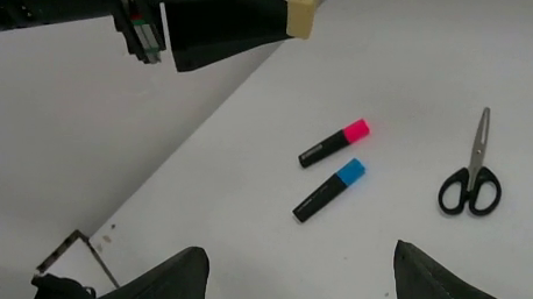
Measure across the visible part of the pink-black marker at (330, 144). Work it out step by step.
Physical size ≈ 10.3 cm
Edge pixels: (299, 161), (367, 125)
Apparent size = √((367 − 299)² + (161 − 125)²) = 77 px
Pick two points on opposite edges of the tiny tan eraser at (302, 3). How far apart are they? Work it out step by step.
Physical size ≈ 1.4 cm
Edge pixels: (288, 1), (316, 5)
Apparent size = √((316 − 288)² + (5 − 1)²) = 28 px
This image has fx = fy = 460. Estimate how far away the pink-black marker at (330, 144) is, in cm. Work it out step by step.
Distance = focal length × physical size / apparent size = 460 × 10.3 / 77 = 61.5 cm
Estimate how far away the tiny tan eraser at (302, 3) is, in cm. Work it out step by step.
Distance = focal length × physical size / apparent size = 460 × 1.4 / 28 = 23.0 cm
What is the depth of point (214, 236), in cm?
63.7
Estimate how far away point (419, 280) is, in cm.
11.3
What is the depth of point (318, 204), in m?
0.569
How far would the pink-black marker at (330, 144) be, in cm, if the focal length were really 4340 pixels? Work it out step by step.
Distance = focal length × physical size / apparent size = 4340 × 10.3 / 77 = 580.5 cm
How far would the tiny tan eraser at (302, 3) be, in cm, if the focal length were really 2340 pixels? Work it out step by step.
Distance = focal length × physical size / apparent size = 2340 × 1.4 / 28 = 117.0 cm
